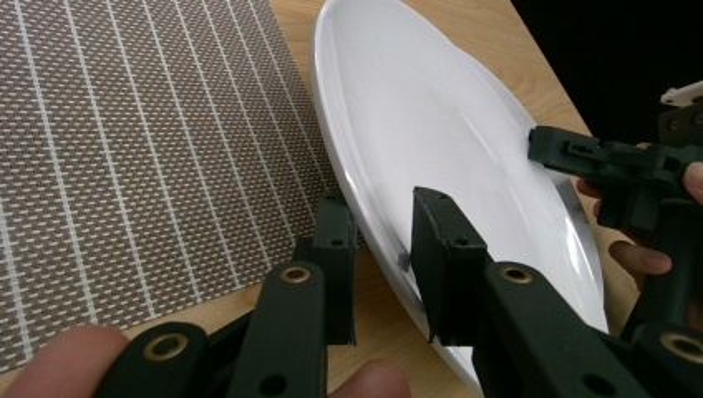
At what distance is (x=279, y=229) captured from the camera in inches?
5.28

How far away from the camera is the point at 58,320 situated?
86 mm

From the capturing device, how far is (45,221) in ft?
0.30

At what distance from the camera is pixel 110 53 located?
0.12 m

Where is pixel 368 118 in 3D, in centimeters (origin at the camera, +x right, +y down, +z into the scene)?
(0.7, -3.1, 13.9)

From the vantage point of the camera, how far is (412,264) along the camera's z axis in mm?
95

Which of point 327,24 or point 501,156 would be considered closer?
point 327,24

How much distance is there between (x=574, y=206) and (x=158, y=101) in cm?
25.9

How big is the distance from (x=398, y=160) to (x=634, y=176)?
17.5 cm

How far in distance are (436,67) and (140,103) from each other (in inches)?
5.82

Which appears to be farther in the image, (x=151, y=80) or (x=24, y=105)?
(x=151, y=80)

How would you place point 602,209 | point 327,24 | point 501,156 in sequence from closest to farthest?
1. point 327,24
2. point 501,156
3. point 602,209

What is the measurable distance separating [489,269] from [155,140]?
0.362ft

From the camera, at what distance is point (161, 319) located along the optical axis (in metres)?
0.10

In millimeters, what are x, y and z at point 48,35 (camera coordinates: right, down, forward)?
(-95, -51, 112)

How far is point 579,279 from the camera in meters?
0.21

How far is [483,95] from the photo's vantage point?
0.23 m

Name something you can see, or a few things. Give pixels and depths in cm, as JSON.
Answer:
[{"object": "top plate", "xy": [431, 125], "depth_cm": 18.4}, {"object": "striped grey placemat", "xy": [125, 150], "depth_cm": 11.2}]
